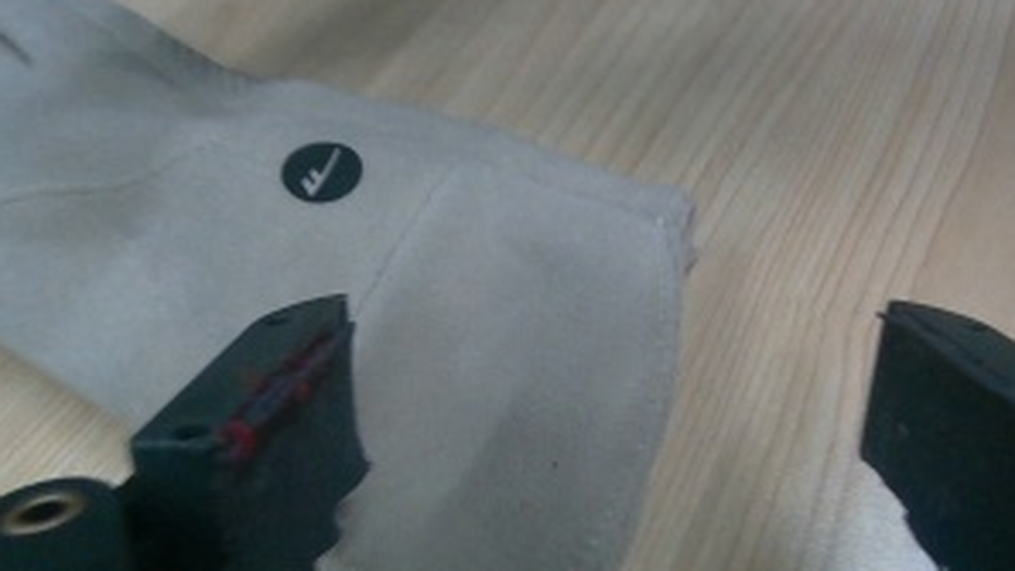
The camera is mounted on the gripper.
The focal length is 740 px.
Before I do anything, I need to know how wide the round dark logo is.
18 millimeters.
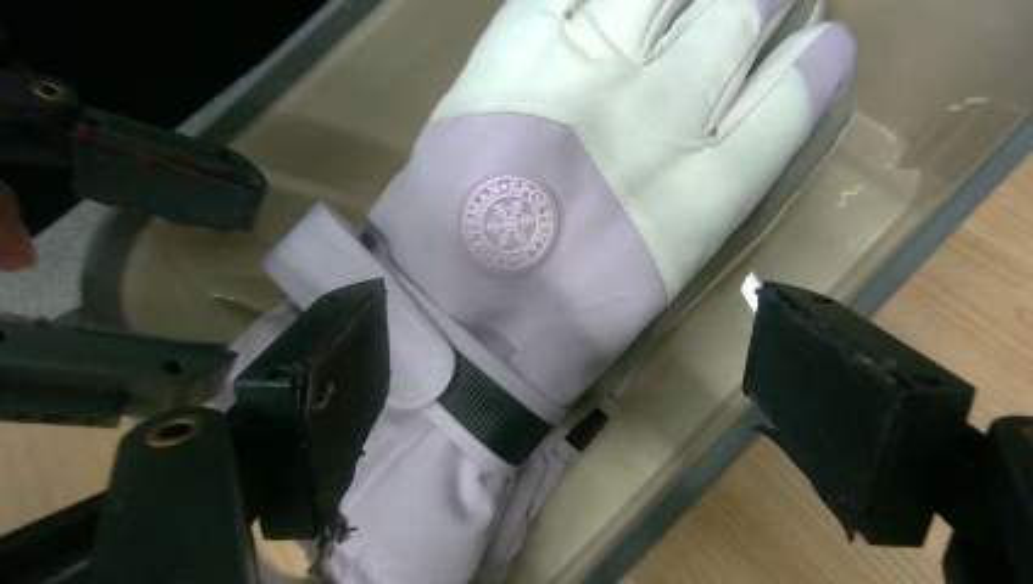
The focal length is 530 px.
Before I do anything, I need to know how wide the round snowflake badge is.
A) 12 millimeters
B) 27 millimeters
B)
